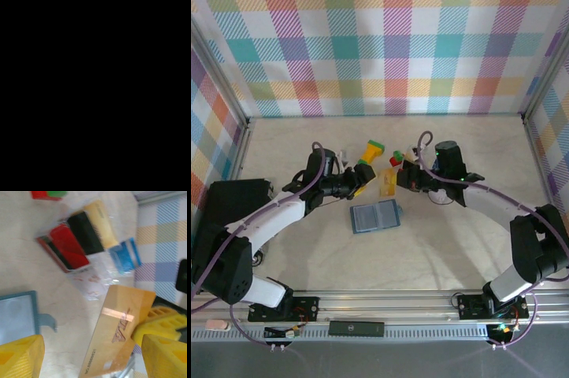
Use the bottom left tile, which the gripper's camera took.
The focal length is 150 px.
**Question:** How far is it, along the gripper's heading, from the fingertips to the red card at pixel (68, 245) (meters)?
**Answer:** 0.193 m

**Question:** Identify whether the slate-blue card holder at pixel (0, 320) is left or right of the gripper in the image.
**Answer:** Left

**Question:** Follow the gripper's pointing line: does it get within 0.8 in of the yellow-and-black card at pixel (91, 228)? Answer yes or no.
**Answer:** No

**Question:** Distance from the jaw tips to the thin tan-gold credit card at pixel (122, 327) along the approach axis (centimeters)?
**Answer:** 3.3 cm

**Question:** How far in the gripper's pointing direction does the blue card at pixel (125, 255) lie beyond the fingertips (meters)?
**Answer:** 0.256 m

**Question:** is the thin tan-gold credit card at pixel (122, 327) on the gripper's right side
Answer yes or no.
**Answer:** Yes

